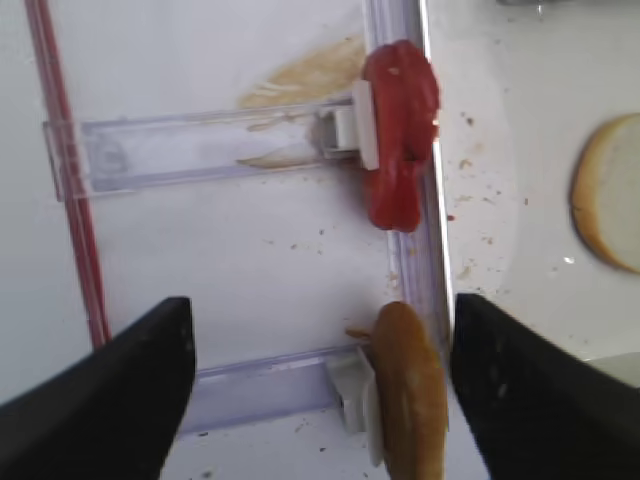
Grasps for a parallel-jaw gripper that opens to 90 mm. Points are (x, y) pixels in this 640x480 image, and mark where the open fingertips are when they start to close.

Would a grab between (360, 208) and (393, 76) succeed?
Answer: No

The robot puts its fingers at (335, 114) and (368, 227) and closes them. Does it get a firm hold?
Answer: No

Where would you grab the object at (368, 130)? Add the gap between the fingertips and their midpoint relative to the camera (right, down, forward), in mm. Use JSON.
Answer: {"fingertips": [[310, 151], [440, 136]], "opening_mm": 64, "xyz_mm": [26, -35, 232]}

